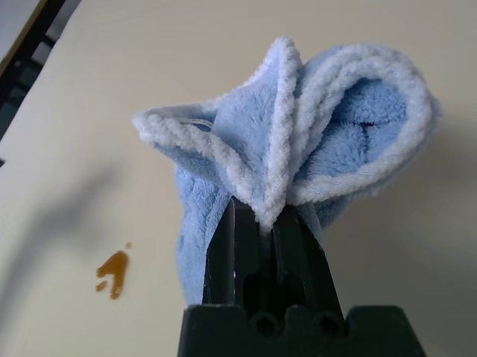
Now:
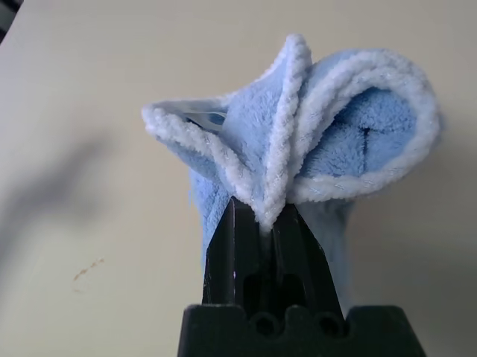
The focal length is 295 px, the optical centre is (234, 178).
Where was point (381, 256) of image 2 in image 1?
[348, 275]
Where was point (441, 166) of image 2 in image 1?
[407, 185]
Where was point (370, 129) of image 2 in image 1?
moved
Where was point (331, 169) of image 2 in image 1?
moved
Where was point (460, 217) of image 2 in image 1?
[424, 236]
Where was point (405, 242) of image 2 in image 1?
[372, 261]
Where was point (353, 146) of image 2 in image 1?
moved
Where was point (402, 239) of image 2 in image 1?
[369, 258]
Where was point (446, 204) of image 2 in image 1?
[412, 222]
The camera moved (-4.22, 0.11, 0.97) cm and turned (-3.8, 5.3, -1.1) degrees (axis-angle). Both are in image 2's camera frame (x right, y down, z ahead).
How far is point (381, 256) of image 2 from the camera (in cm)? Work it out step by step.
Same point in image 1: (348, 275)
Lens distortion: small
With the camera's turn undone = (348, 275) rotated by (3.8, -5.3, 1.1) degrees = (314, 253)
Disparity in x = 314 − 381 = -67 px
Pixels from centre = 314 − 234 = 80 px
Depth = (focal length × move right − pixels from centre × move ahead) ÷ disparity = (295 × (-4.22) − 80 × 0.97) ÷ (-67) = (-1244.9 − 77.6) ÷ (-67) = -1322.5 ÷ (-67) = 19.7 cm
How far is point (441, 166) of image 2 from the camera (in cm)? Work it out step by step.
Same point in image 1: (407, 185)
Lens distortion: small
With the camera's turn undone = (407, 185) rotated by (3.8, -5.3, 1.1) degrees = (372, 168)
Disparity in x = 372 − 441 = -69 px
Pixels from centre = 372 − 234 = 138 px
Depth = (focal length × move right − pixels from centre × move ahead) ÷ disparity = (295 × (-4.22) − 138 × 0.97) ÷ (-69) = (-1244.9 − 133.86) ÷ (-69) = -1378.76 ÷ (-69) = 20.0 cm
